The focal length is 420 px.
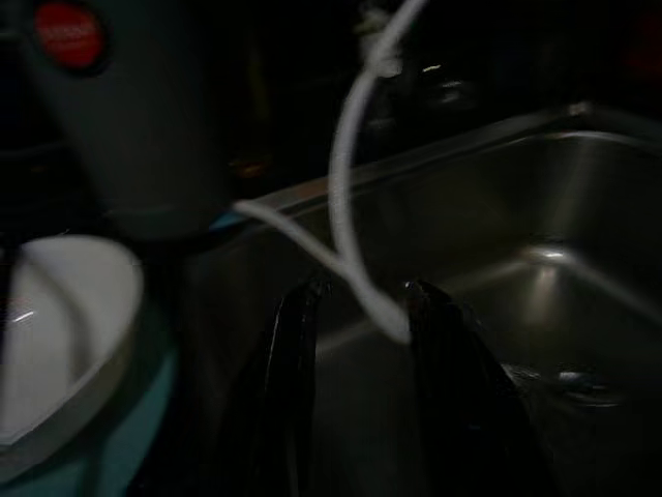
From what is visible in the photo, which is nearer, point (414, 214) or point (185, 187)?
point (185, 187)

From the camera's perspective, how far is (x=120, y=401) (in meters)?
0.206

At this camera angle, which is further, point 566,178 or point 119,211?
point 566,178

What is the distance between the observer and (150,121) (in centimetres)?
29.3

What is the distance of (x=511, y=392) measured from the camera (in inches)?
2.83

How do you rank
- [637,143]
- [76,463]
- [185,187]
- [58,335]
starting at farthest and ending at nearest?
[637,143], [185,187], [58,335], [76,463]

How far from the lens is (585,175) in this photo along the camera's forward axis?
50.9cm

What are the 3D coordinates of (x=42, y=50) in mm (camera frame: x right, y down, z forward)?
(-176, -117, 257)

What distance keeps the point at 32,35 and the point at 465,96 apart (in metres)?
0.448

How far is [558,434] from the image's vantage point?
0.423 meters

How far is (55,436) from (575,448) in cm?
44.4

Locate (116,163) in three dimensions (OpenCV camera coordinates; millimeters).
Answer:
(-157, -58, 306)

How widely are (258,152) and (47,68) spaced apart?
18.8 centimetres

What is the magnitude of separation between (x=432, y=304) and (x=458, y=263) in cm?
48.3

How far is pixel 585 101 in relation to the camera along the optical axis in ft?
1.748

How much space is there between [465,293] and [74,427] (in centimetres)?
47.2

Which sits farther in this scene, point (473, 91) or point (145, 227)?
point (473, 91)

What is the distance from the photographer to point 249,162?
423mm

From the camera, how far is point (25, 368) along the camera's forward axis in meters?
0.221

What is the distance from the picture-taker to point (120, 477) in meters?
0.181

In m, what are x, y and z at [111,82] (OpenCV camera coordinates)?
(-0.141, -0.103, 0.268)

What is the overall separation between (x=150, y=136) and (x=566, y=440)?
47.1 cm

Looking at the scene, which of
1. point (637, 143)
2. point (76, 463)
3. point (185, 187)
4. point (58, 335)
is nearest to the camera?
point (76, 463)
